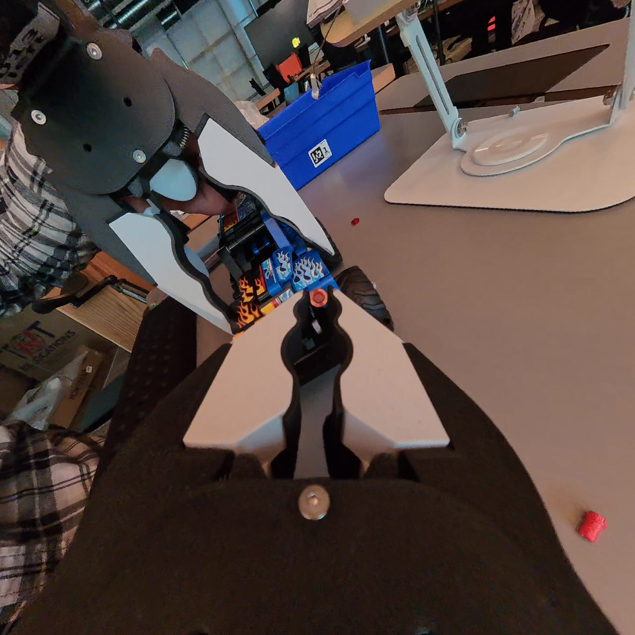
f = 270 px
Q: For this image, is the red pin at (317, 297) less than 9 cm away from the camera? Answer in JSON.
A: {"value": false}
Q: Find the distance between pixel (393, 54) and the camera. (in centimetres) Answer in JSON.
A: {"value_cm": 207.0}
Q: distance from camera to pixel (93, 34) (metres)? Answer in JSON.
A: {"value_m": 0.121}
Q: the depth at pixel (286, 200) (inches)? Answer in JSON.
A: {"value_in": 6.4}
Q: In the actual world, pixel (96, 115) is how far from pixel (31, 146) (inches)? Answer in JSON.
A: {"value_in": 1.4}
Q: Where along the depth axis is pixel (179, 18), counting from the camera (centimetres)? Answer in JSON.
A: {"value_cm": 493.1}
